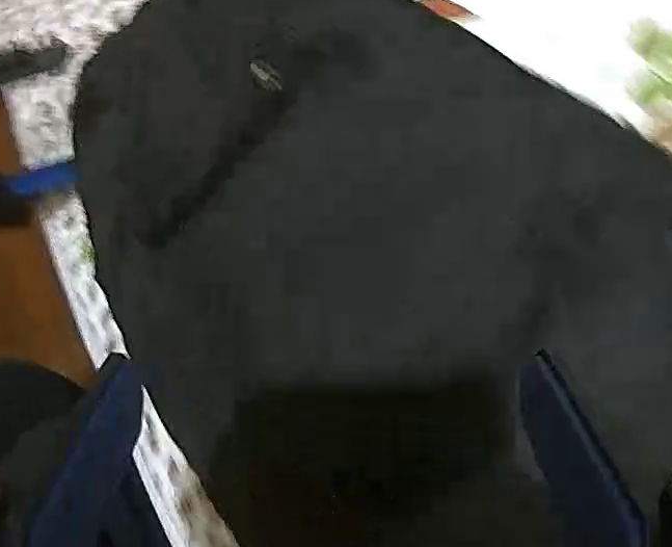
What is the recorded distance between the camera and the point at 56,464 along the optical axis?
0.090 meters

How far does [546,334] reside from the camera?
219mm

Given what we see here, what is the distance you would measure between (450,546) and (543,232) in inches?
4.77

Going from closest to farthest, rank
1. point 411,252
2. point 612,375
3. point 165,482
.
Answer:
1. point 612,375
2. point 411,252
3. point 165,482

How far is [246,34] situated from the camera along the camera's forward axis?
29.5 cm

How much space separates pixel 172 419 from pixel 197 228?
85 millimetres

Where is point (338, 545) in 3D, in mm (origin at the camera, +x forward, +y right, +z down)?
(231, 1, 106)

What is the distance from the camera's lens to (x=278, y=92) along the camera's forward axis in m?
0.280

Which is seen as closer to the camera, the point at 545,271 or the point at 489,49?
the point at 545,271

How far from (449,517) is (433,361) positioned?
0.059 meters

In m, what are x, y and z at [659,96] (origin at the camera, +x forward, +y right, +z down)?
(0.282, 0.164, -0.085)

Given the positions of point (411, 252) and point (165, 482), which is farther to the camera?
point (165, 482)

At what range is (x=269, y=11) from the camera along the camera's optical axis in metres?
0.295

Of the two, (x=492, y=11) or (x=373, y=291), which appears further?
(x=492, y=11)

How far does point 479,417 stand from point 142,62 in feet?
0.800

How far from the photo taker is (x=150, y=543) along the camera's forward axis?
0.958ft

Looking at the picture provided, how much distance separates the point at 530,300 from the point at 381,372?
62mm

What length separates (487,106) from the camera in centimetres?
25.1

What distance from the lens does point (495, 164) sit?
0.791 feet

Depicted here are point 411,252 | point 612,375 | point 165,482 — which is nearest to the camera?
point 612,375

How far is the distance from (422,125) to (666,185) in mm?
102

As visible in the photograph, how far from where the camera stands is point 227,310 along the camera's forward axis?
0.266 m

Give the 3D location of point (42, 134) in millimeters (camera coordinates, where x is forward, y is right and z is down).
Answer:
(412, -210, -94)
